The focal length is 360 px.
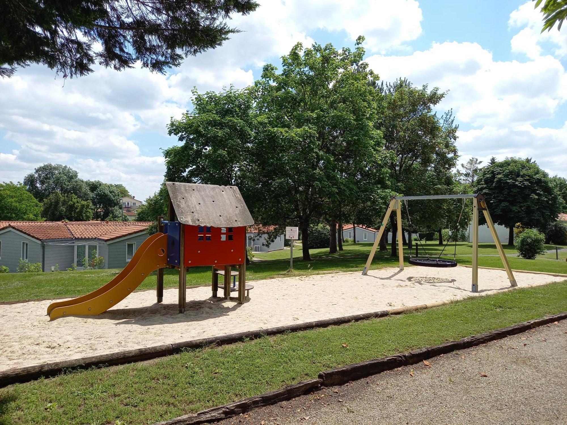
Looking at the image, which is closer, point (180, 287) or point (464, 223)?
point (180, 287)

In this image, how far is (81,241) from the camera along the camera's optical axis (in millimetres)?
26078

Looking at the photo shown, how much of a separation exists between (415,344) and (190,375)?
337 cm

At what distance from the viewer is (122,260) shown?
26156mm

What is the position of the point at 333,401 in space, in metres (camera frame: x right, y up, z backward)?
(0.55, -2.10, -3.94)

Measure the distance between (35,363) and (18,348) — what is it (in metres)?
0.93

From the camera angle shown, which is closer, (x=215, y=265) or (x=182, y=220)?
(x=182, y=220)

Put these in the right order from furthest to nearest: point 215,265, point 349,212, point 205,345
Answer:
point 349,212
point 215,265
point 205,345

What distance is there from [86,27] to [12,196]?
63164 millimetres

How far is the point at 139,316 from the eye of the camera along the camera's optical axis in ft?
24.6

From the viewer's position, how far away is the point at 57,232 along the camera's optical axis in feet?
84.6

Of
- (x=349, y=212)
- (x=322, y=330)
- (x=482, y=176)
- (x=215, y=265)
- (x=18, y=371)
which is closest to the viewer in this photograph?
(x=18, y=371)

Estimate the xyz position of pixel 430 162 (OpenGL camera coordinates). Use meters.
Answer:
(10.63, 3.62, -25.69)

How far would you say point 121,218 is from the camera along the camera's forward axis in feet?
239

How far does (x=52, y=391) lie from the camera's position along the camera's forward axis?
3807 millimetres

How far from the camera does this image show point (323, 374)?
171 inches

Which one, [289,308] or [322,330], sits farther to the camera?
[289,308]

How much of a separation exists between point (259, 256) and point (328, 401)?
33.3 meters

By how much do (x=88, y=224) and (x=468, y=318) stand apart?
31.8 m

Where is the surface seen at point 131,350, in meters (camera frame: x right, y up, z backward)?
(-2.04, -1.87, -4.79)

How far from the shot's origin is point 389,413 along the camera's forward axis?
3684 mm

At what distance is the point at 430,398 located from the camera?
4031 millimetres

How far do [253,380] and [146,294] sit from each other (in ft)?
22.3
